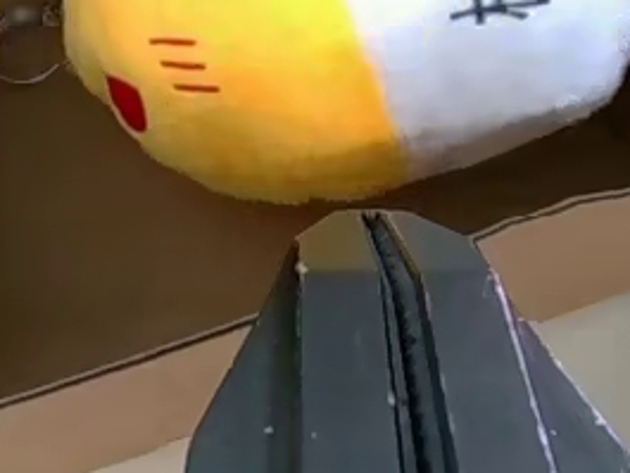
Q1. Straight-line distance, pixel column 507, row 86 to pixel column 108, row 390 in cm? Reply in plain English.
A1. The distance from pixel column 507, row 86 to pixel column 108, row 390 is 7.4 centimetres.

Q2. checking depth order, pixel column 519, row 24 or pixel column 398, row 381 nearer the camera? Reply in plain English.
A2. For pixel column 519, row 24 versus pixel column 398, row 381, closer to the camera is pixel column 398, row 381.

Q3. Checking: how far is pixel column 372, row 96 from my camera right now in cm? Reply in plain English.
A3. By my estimate, pixel column 372, row 96 is 13.1 centimetres from the camera.

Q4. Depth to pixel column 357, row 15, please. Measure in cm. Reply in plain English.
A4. Pixel column 357, row 15 is at a depth of 12.5 centimetres.

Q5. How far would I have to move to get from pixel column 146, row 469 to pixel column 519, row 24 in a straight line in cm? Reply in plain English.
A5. Measured point to point, pixel column 146, row 469 and pixel column 519, row 24 are 8.6 centimetres apart.

